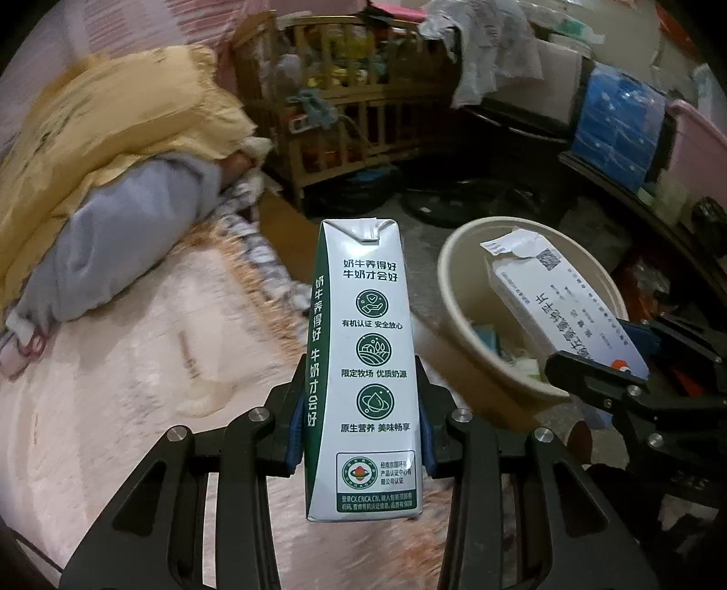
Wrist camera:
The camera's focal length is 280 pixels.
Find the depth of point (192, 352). 23.3 centimeters
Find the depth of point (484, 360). 22.0 centimeters
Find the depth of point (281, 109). 70.2 centimeters
